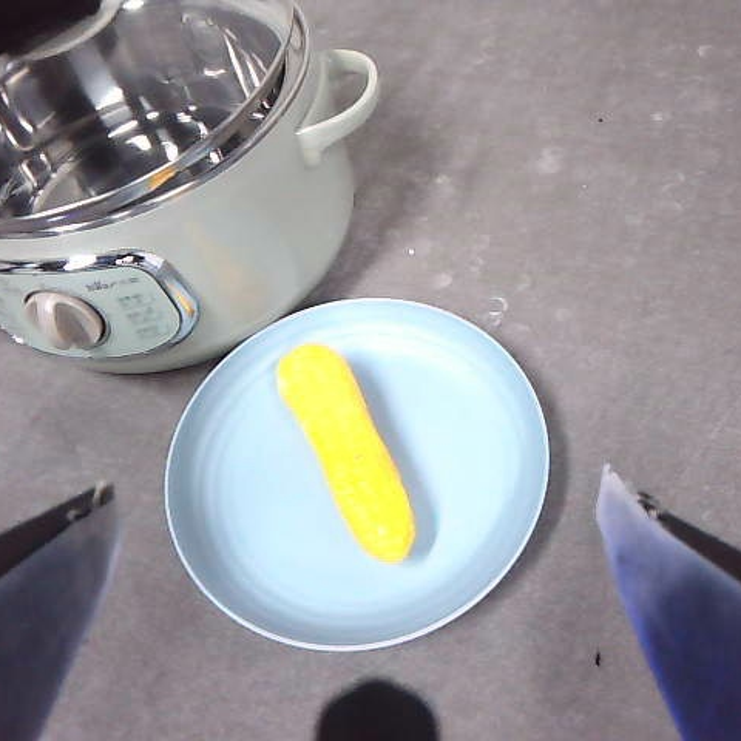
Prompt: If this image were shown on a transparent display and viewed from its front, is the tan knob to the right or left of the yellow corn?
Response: Left

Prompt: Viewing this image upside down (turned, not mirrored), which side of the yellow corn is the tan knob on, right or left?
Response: Right

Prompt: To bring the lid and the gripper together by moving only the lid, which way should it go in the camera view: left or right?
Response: Right

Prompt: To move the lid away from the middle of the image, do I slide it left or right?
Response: Left

